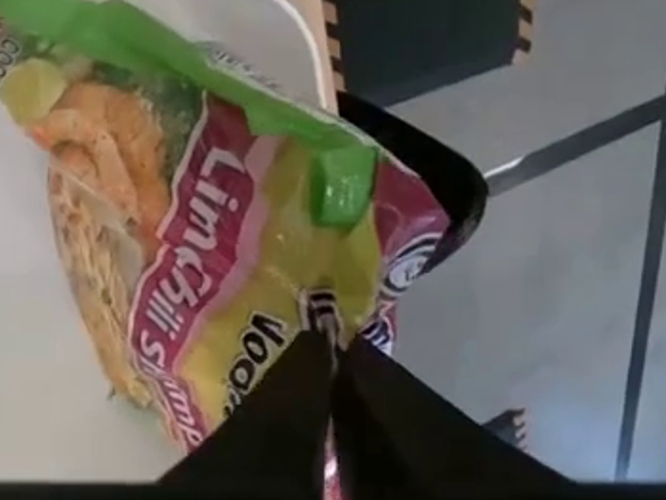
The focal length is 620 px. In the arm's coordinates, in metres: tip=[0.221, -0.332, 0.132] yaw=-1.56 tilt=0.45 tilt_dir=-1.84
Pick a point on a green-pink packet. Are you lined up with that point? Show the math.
Green-pink packet: at (189, 231)
Where the gripper would land: (144, 151)
Gap right in the picture ≈ -0.017 m, after correcting for the viewing angle (in raw pixels, the point is right of the landing spot)
Gap up in the picture ≈ 0.017 m, after correcting for the viewing angle (in raw pixels, the point is below the landing spot)
Picture right, in the arm's axes = (cos(yaw), sin(yaw)) = (cos(-1.56), sin(-1.56)) = (0.011, -1.000)
Picture up, in the arm's axes = (-sin(yaw), cos(yaw)) = (1.000, 0.011)
Move = gap right · picture right + gap up · picture up = -0.017 · (0.011, -1.000) + 0.017 · (1.000, 0.011) = (0.017, 0.017) m
Goal = tip + move = (0.221, -0.332) + (0.017, 0.017) = (0.238, -0.315) m
Distance to move = √(0.017² + 0.017²) = 0.024 m
Lined up (within 0.02 m)? 0.024 ≥ 0.02, so no
